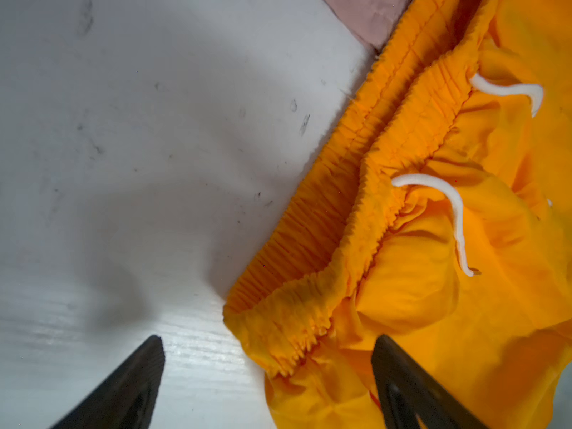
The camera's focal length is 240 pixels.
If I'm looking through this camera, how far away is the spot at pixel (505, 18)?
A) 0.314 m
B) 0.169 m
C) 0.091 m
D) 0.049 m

B

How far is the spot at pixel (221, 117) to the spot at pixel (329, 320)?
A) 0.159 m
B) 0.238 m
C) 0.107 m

C

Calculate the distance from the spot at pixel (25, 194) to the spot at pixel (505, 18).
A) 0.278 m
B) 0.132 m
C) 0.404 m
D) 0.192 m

A

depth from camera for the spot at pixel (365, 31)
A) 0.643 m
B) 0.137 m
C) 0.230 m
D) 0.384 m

B

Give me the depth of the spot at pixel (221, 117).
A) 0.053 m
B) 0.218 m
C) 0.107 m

C

